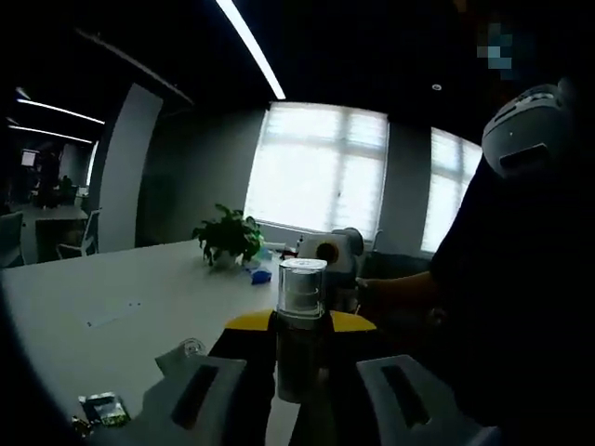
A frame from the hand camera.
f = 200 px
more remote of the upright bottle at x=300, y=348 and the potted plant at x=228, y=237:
The potted plant.
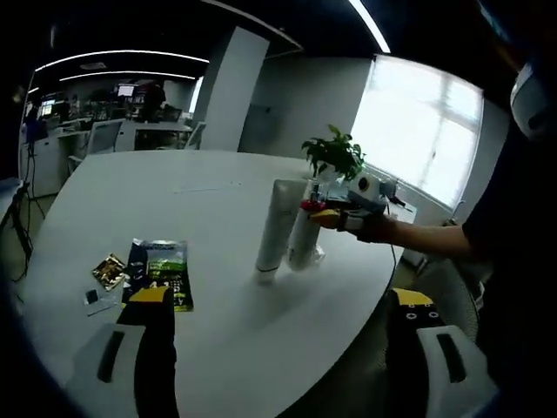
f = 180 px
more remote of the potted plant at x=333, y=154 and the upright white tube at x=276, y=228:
The potted plant.
